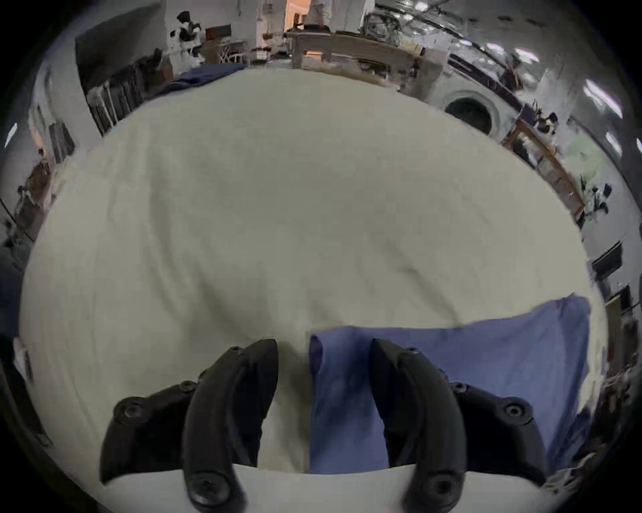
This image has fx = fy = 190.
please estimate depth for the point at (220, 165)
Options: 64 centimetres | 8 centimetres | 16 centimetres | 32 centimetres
16 centimetres
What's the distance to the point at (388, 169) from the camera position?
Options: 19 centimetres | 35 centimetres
19 centimetres
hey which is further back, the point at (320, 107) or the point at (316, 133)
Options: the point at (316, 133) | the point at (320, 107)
the point at (320, 107)
